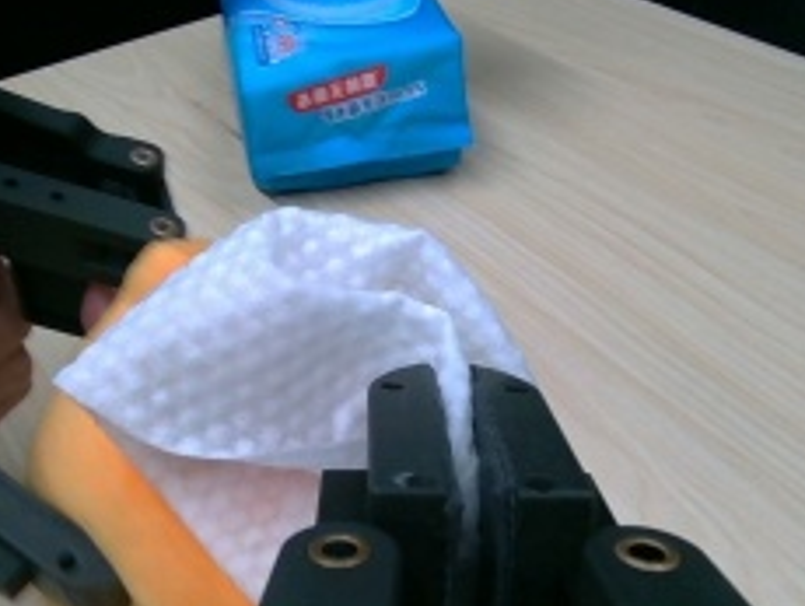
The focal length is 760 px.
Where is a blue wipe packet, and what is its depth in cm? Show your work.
Position in the image: (341, 64)
Edges: (237, 75), (459, 49)
Apparent span = √((459 − 237)² + (75 − 49)²) = 224 px
Real span ≈ 10.5 cm
Depth = focal length × real span ÷ apparent span = 760 × 10.5 ÷ 224 = 35.6 cm
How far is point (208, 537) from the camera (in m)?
0.10
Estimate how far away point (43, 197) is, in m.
0.16
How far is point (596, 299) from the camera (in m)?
0.33
